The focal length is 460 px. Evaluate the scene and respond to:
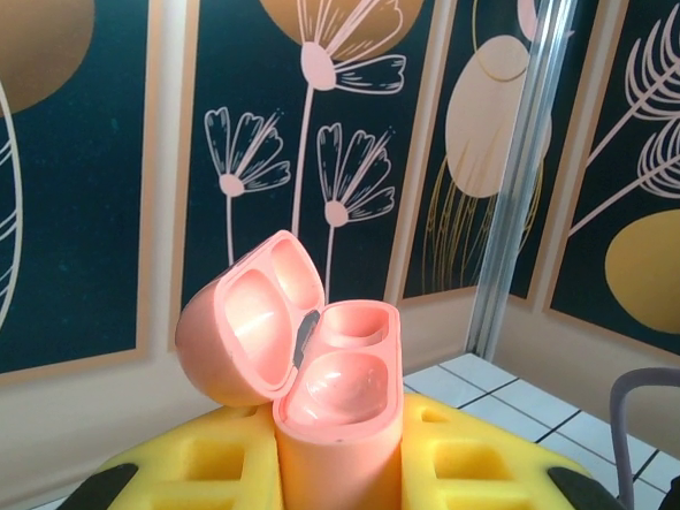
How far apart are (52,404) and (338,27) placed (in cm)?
47.1

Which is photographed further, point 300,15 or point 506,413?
point 506,413

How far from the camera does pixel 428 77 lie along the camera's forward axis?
0.604 m

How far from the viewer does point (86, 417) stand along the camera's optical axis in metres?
0.430

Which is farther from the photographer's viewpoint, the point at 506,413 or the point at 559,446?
the point at 506,413

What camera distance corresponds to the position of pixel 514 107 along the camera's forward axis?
75.6cm

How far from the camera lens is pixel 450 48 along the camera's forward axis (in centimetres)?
61.7

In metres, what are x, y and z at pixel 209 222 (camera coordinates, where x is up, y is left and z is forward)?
(0.033, 0.131, 0.458)

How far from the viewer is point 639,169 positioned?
0.668 metres

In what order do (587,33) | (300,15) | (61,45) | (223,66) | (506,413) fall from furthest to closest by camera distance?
(587,33), (506,413), (300,15), (223,66), (61,45)

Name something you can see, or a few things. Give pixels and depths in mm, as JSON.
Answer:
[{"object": "open coral-red charging case", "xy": [341, 415], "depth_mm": 77}]

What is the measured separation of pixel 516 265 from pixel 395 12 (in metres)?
0.489

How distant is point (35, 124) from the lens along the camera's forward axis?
1.121 ft

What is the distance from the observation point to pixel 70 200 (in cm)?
37.1

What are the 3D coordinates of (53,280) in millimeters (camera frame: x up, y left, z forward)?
(-21, 242, 379)

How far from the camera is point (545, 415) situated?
64.8cm

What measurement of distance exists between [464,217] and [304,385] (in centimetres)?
70.7

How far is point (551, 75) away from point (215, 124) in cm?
58.1
